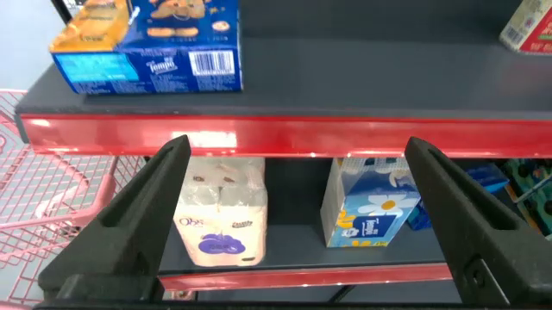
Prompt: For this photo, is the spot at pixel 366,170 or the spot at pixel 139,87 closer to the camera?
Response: spot at pixel 139,87

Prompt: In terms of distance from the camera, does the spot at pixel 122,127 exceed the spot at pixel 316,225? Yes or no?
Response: no

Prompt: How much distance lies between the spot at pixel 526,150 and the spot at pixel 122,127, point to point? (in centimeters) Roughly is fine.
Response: 39

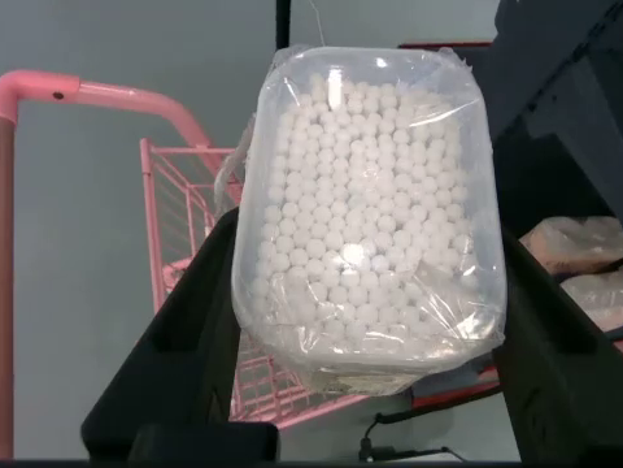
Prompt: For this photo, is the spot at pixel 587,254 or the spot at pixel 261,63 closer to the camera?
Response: spot at pixel 587,254

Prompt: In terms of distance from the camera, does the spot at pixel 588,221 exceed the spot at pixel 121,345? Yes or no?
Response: no

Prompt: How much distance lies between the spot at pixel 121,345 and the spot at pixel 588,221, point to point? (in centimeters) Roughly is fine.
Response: 111

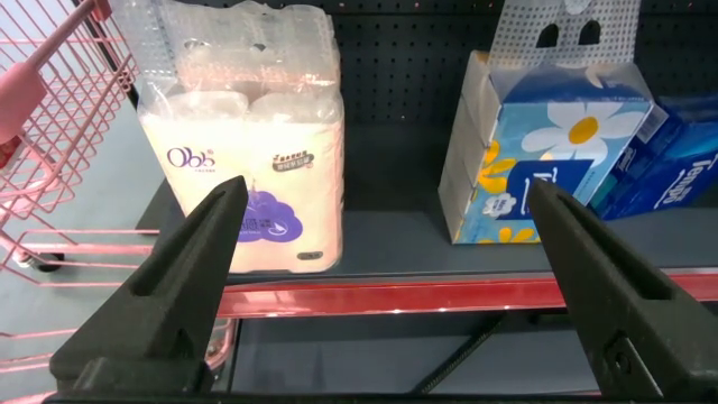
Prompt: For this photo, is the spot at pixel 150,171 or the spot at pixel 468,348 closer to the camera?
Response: spot at pixel 468,348

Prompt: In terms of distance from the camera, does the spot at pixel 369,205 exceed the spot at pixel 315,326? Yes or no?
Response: no

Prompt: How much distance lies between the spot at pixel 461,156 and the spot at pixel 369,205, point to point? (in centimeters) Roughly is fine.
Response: 13

